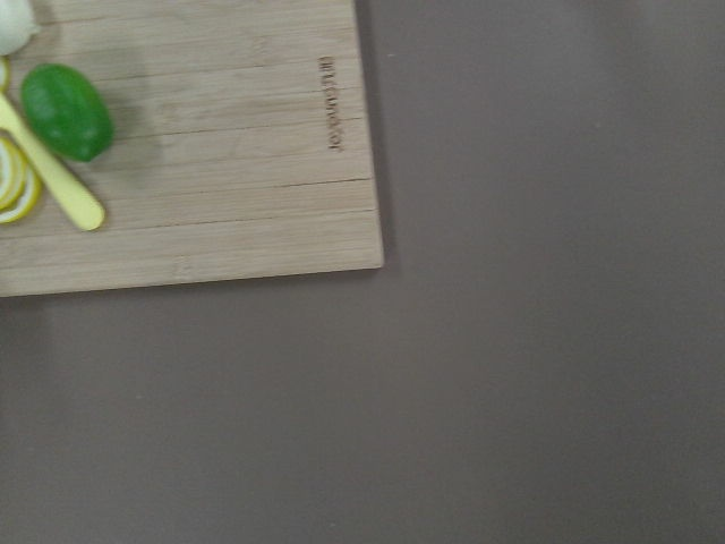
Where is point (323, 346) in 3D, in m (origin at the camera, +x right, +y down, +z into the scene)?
(-0.029, 0.052, 0.389)

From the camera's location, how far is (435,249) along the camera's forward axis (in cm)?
38.8

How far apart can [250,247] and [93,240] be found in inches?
4.50

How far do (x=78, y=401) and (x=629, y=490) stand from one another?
0.410m

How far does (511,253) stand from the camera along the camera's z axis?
15.21 inches

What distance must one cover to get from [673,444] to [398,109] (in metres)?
0.316

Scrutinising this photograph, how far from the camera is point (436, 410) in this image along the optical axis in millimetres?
385

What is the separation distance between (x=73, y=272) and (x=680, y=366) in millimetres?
445

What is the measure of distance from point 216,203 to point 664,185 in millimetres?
325

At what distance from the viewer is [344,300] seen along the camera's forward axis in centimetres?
38.9

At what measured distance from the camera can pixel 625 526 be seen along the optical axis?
1.243 ft

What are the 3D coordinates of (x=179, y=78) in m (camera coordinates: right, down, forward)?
(-0.133, -0.142, 0.381)

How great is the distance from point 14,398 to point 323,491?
0.796 ft

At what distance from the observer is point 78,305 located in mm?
395

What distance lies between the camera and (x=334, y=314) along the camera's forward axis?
38.9 cm

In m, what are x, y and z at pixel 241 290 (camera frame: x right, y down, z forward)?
(-0.090, 0.012, 0.392)

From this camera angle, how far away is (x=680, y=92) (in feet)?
1.265

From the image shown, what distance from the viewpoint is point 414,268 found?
0.388 m
